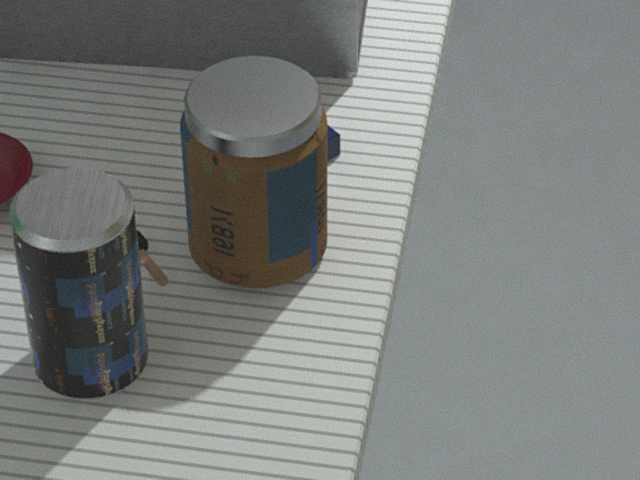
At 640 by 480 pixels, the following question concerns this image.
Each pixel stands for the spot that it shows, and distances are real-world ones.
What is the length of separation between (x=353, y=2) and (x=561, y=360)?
0.961 meters

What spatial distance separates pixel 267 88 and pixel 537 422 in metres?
1.024

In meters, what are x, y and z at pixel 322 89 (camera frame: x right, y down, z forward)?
(0.002, -0.102, 1.234)

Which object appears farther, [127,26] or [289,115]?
[127,26]

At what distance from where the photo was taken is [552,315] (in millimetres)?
2111

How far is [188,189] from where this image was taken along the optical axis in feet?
3.492

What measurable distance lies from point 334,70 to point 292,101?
0.205 meters

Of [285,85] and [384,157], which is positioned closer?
[285,85]

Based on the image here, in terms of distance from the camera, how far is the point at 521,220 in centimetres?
223.1

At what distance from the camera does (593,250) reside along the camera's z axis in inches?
86.28

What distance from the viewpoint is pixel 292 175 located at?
103.3cm

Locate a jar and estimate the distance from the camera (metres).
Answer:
(255, 171), 1.022 metres

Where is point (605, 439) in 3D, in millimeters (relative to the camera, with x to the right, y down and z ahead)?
(309, 216, 1972)

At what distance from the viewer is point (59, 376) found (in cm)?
101.3

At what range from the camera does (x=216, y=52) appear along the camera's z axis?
1.232 metres

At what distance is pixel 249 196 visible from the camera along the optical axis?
1035mm

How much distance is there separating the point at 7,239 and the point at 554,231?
119.1 centimetres
